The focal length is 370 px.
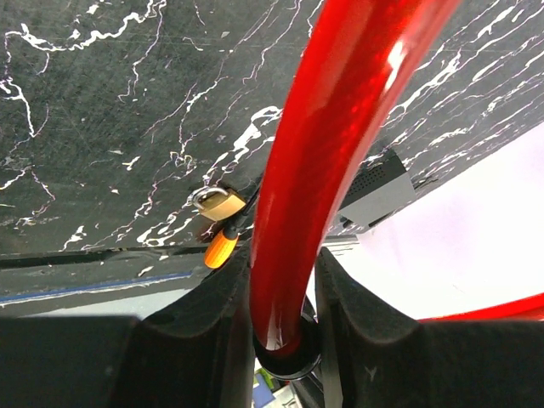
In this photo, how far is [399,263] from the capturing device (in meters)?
0.773

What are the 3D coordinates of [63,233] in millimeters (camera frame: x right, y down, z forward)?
(-166, 24, 302)

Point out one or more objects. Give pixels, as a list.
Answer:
- red cable (321, 127)

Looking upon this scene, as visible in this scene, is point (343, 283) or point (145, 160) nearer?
point (343, 283)

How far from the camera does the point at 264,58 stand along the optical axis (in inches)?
8.52

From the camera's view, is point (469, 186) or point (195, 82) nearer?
point (195, 82)

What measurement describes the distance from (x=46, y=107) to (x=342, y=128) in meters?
0.181

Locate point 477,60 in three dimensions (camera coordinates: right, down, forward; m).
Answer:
(0.183, -0.127, 0.315)

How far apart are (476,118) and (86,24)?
43.8 centimetres

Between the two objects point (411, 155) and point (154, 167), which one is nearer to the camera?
point (154, 167)

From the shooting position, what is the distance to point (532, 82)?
1.349 feet

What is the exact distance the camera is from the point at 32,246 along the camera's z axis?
0.301 m

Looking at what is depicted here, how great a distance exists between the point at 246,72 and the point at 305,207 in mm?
170

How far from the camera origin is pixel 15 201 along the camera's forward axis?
0.243 meters

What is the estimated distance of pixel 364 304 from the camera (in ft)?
0.271

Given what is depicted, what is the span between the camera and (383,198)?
49.9 centimetres

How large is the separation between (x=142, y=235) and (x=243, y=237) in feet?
0.502

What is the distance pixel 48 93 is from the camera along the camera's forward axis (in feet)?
0.598
